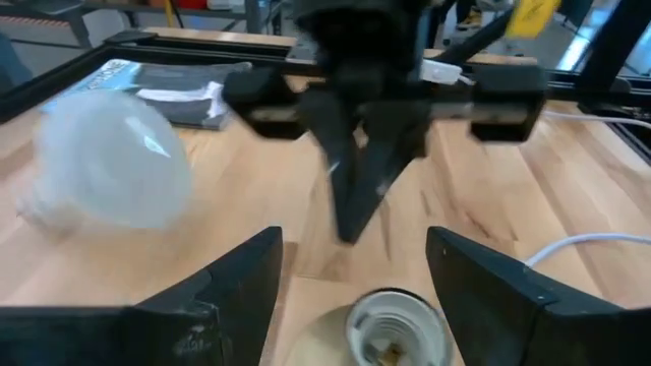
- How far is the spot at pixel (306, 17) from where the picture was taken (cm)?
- 15.5cm
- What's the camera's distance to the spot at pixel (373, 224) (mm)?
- 279mm
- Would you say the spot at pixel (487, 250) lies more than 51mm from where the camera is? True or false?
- true
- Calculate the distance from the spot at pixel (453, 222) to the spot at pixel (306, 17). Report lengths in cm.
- 20.8cm
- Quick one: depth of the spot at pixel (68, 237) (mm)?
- 254mm
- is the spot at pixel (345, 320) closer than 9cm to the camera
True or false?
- false
